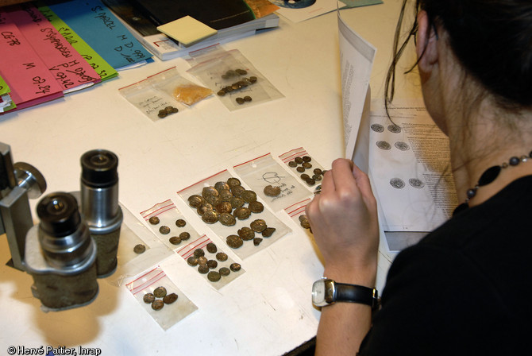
Q: Which has the larger depth value, the clear plastic zip bag at x=234, y=214 or the green paper at x=79, y=44? Use a full sentence.
A: Of the two, the clear plastic zip bag at x=234, y=214 and the green paper at x=79, y=44, the farther is the green paper.
Q: how big is the yellow sticky note at x=186, y=30 lengthwise
Use a full sentence.
A: Measured end to end, the yellow sticky note at x=186, y=30 is approximately 94 mm.
Q: How far is the printed page with coin photographs at x=410, y=168 from where the picture was taken? Use a full sentence.
A: From the lens, the printed page with coin photographs at x=410, y=168 is about 1081 mm away.
